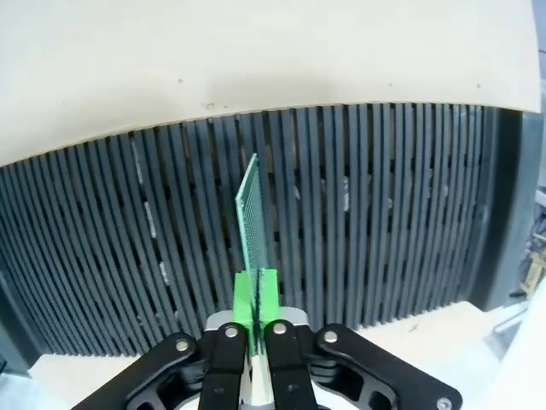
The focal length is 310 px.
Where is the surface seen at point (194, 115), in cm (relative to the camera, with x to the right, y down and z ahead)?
(-5.0, -6.1, 18.4)

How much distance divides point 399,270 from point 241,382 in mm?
175

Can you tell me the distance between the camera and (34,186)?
0.545 ft

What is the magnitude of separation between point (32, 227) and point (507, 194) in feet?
1.173

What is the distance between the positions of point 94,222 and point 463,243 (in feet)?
0.909

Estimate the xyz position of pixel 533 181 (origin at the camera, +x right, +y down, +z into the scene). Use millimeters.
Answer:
(202, -25, 179)

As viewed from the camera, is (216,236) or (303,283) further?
(303,283)

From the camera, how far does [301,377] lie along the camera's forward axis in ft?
0.259

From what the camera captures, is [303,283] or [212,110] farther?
[303,283]

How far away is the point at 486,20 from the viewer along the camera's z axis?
0.568ft

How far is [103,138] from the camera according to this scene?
0.533 ft

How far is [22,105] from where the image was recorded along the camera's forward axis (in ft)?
0.531

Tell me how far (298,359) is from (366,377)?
2.2cm

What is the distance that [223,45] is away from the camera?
17.0cm

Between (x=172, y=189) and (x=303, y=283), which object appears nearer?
(x=172, y=189)

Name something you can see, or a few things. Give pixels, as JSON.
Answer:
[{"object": "green circuit board", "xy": [249, 214]}]

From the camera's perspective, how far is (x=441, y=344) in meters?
0.301

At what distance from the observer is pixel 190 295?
20.9 cm
